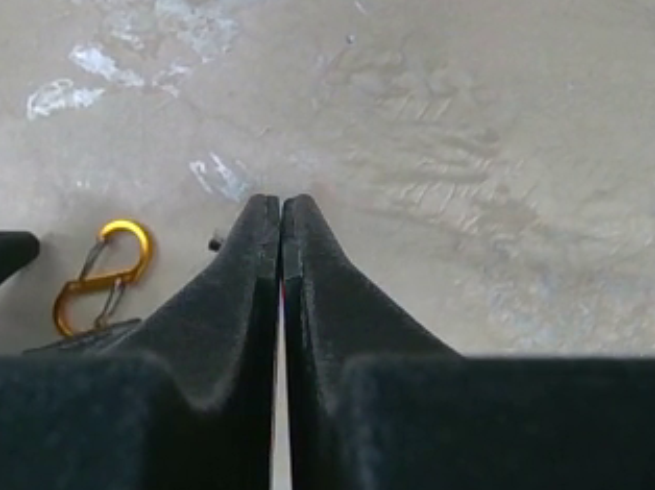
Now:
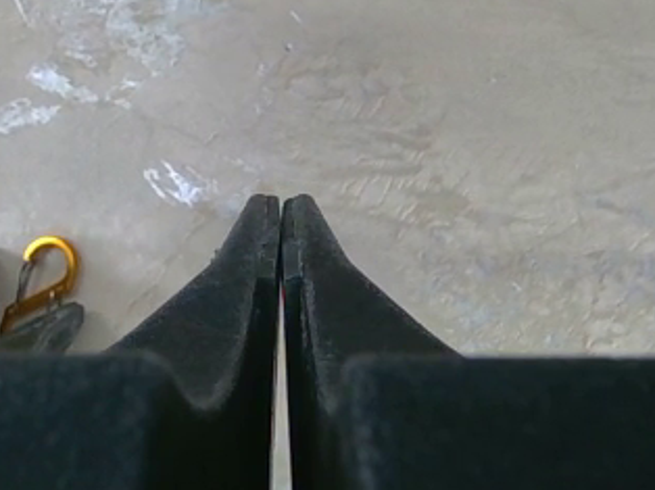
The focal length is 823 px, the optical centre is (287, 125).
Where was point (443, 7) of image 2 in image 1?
[519, 4]
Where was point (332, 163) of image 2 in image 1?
[392, 166]
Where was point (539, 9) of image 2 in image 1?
[623, 12]
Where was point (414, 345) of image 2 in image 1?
on the gripper
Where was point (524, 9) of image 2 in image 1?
[607, 11]
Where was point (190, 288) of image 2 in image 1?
on the gripper
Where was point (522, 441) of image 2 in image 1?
on the gripper
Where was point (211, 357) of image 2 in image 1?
on the gripper
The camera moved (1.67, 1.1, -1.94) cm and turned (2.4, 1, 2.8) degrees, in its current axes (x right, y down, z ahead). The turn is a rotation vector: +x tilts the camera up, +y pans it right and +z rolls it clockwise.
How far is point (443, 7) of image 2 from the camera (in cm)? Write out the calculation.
Same point in image 1: (519, 4)
Lens distortion: small
Without the rotation = (519, 4) rotated by (-2.4, -1, -2.8) degrees = (497, 29)
Parallax in x = 497 − 443 = 54 px
Pixels from centre = 497 − 287 = 210 px
Depth = (focal length × move right − pixels from centre × move ahead) ÷ parallax = (823 × 1.67 − 210 × (-1.94)) ÷ 54 = (1374.41 − (-407.4)) ÷ 54 = 1781.81 ÷ 54 = 33.0 cm
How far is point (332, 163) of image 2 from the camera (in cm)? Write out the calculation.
Same point in image 1: (392, 166)
Lens distortion: small
Without the rotation = (392, 166) rotated by (-2.4, -1, -2.8) degrees = (380, 196)
Parallax in x = 380 − 332 = 48 px
Pixels from centre = 380 − 287 = 93 px
Depth = (focal length × move right − pixels from centre × move ahead) ÷ parallax = (823 × 1.67 − 93 × (-1.94)) ÷ 48 = (1374.41 − (-180.42)) ÷ 48 = 1554.83 ÷ 48 = 32.4 cm
